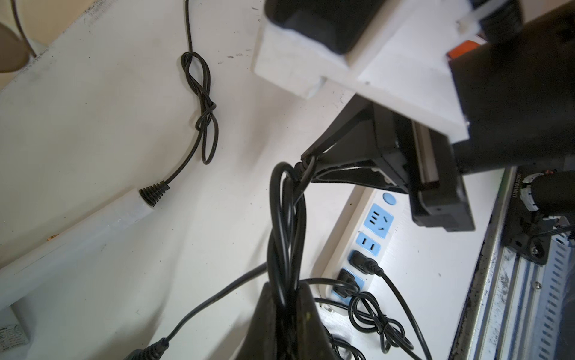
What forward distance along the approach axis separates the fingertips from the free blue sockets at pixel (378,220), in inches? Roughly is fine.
6 inches more.
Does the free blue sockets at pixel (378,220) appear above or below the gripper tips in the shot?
The free blue sockets at pixel (378,220) appears above the gripper tips in the shot.
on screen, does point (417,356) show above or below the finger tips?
In the image, point (417,356) is below the finger tips.
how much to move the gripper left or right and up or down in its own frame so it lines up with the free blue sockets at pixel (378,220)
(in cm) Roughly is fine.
Move 12 centimeters to the right and 8 centimeters down.
